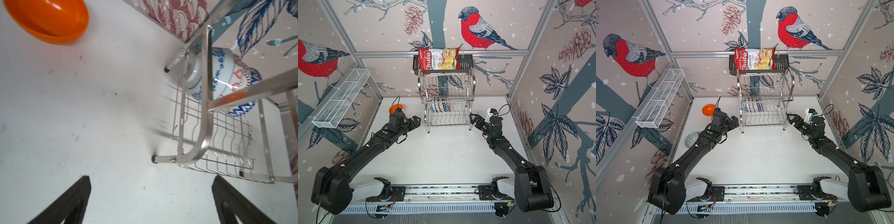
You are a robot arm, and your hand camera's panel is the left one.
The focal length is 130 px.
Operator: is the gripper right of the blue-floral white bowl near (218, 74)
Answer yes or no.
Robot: No
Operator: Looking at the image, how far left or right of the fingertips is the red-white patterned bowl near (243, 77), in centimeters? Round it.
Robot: right: 19
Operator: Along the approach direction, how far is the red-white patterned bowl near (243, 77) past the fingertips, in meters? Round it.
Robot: 0.19
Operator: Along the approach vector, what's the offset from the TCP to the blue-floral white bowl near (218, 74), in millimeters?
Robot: 166
